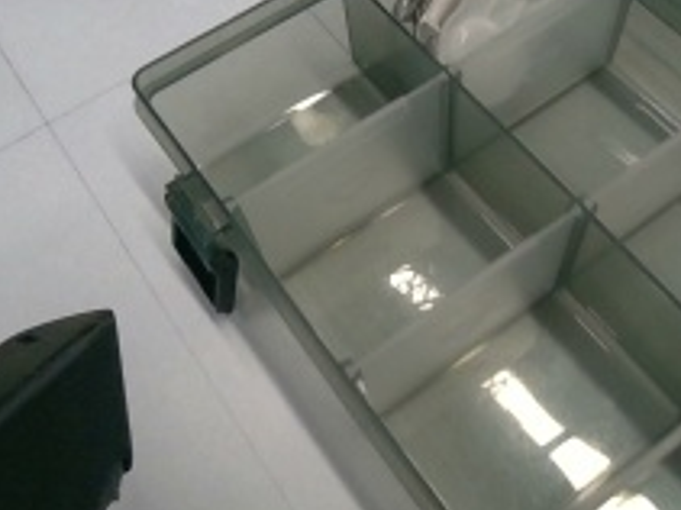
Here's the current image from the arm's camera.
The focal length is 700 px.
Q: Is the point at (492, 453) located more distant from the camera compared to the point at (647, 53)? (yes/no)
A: No.
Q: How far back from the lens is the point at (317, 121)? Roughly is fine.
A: About 22 cm.
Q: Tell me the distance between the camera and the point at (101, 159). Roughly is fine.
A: 23 cm or so.
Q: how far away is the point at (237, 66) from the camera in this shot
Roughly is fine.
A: Close to 19 cm.
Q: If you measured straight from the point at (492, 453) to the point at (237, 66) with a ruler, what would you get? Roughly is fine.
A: I get 12 cm.
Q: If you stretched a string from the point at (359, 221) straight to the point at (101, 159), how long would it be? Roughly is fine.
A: Best guess: 9 cm.
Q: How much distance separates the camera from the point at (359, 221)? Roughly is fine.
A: The point at (359, 221) sits about 20 cm away.
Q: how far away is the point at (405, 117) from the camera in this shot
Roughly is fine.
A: It's about 17 cm away.
